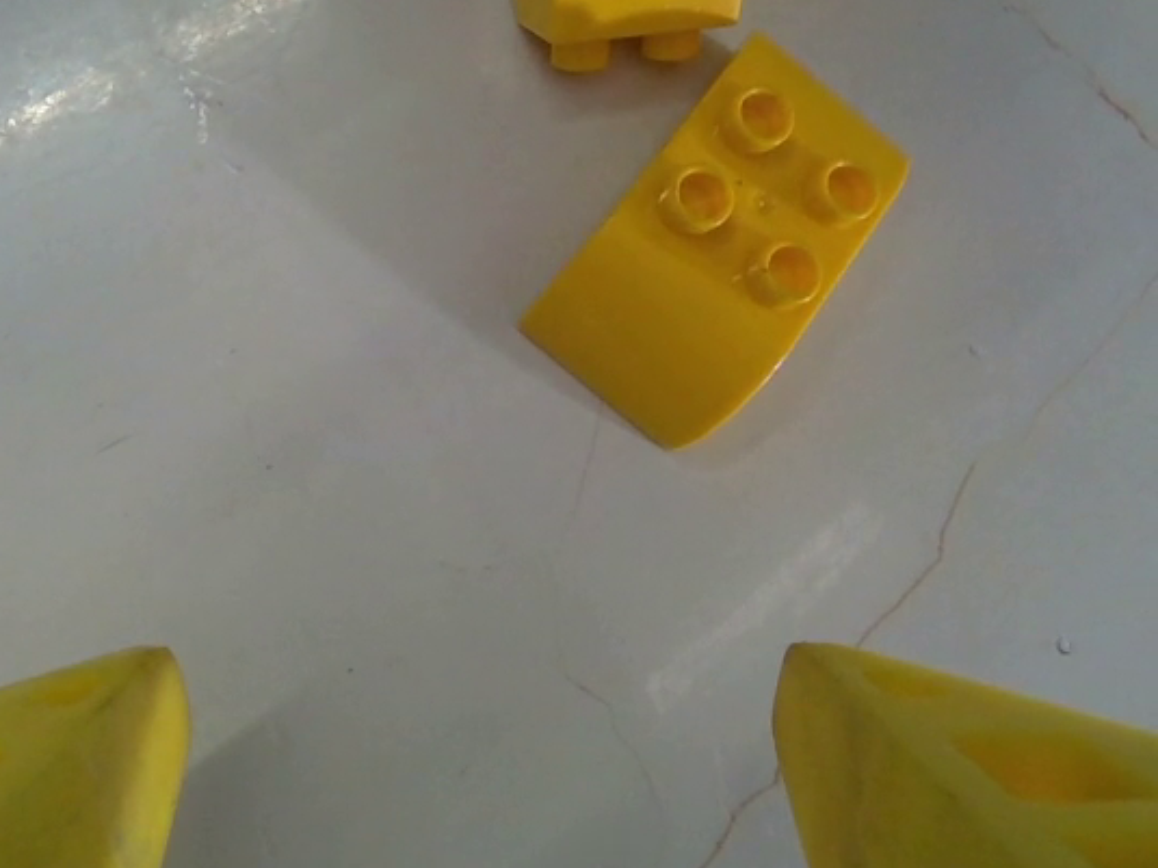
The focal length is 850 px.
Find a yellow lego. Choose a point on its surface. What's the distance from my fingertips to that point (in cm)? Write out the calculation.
Where the fingertips would meet: at (480, 690), depth ≈ 9.4 cm
Yellow lego: at (689, 297), depth ≈ 11.7 cm
Forward = object depth - fingertip depth = 11.7 - 9.4 = 2.3 cm
Right of the fingertips ≈ 2.9 cm
Down from the fingertips ≈ -4.5 cm
Distance = √(forward² + right² + down²) = √(2.3² + 2.9² + (-4.5)²) = 5.8 cm
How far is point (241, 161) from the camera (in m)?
0.128
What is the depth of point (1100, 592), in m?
0.142
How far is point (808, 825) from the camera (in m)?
0.086
